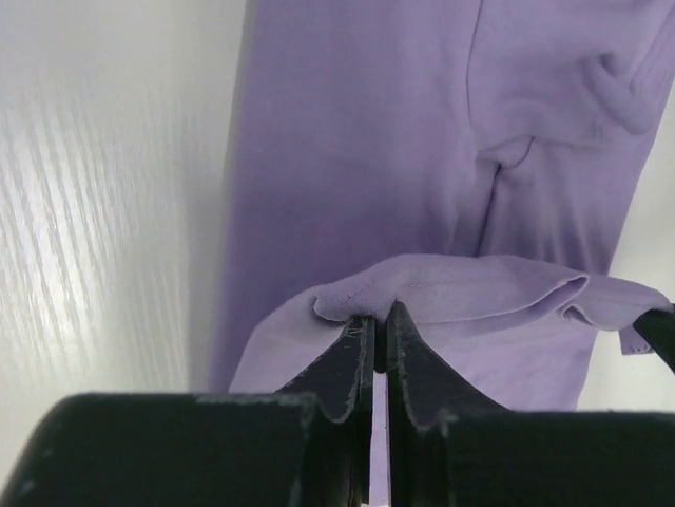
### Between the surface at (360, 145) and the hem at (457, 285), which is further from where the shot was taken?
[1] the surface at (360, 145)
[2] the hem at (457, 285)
1

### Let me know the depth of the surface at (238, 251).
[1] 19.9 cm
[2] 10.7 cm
1

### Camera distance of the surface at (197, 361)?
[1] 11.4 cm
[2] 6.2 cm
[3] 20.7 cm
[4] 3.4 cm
3

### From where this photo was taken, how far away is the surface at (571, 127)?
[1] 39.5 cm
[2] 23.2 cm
2

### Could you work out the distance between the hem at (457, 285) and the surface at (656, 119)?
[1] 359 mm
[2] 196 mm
2

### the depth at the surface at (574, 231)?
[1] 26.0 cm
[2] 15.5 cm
1

